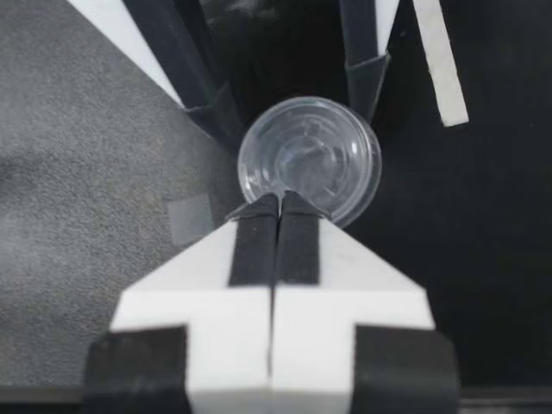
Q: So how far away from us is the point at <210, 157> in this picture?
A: 0.222 meters.
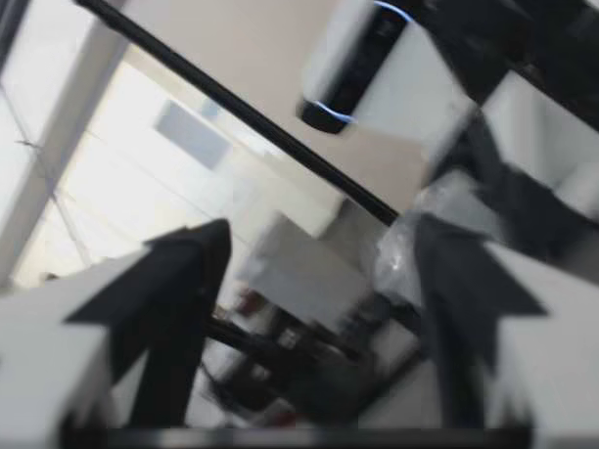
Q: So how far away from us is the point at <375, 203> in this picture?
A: 0.888 meters.
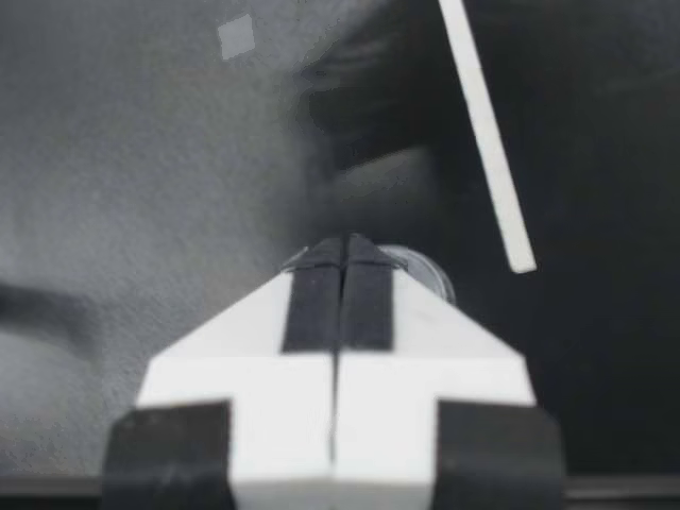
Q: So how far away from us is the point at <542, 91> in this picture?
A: 0.285 meters.
